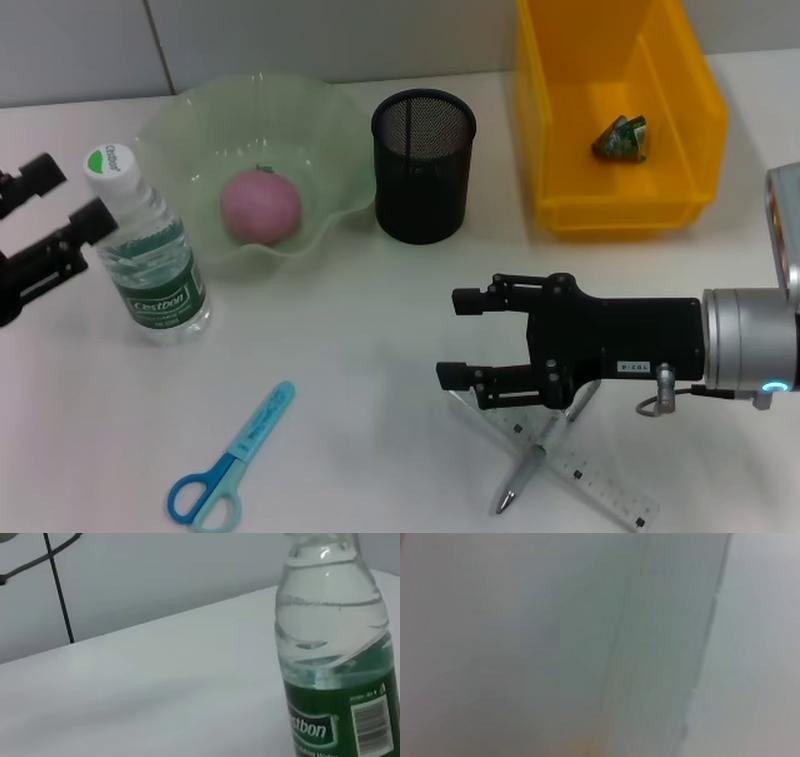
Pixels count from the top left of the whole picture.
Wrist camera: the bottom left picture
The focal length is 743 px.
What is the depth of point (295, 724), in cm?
39.5
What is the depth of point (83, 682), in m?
0.679
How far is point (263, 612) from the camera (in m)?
0.786
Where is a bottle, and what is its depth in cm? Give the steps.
Pixel: (339, 676)
Opposite edges: (279, 667), (393, 648)
Apparent span = √((393 − 279)² + (667 − 648)²) = 116 px
Real span ≈ 5.9 cm
Distance = focal length × real span / apparent span = 743 × 5.9 / 116 = 37.8 cm
